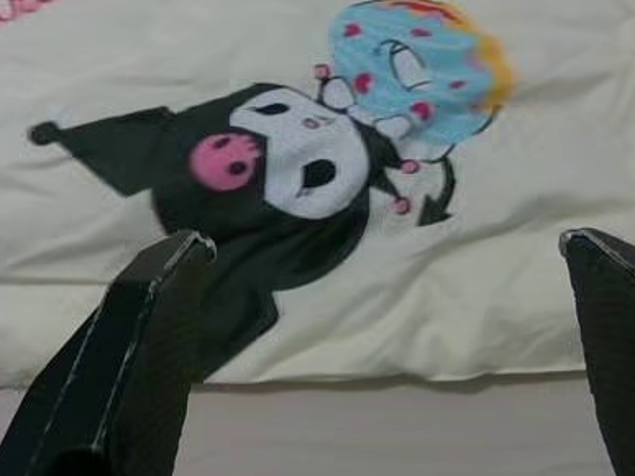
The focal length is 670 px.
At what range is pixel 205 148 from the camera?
1.318 feet

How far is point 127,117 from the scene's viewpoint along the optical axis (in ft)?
1.354

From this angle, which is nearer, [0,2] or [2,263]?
[2,263]

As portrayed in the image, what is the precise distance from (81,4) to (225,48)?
0.357ft

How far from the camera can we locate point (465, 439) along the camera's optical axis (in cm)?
39.4

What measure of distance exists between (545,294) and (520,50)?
0.169m

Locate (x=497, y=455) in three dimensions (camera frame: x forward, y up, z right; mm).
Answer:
(391, -123, 103)

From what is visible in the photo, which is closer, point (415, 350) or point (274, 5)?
point (415, 350)

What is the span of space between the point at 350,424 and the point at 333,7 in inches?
10.75

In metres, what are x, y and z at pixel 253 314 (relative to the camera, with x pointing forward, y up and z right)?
(0.394, -0.043, -0.036)

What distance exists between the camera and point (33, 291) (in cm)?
39.6

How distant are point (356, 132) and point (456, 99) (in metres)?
0.071

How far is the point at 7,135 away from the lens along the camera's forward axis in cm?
40.7

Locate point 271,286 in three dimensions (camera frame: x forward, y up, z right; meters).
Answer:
(0.398, -0.028, -0.026)

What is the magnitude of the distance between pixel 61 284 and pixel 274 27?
0.213 m

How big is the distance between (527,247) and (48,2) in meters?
0.356

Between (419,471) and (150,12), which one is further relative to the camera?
(150,12)

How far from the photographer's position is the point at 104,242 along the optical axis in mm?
391

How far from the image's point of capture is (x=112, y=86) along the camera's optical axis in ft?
1.389

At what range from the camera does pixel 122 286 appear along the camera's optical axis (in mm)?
88

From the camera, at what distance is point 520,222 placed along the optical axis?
399 mm
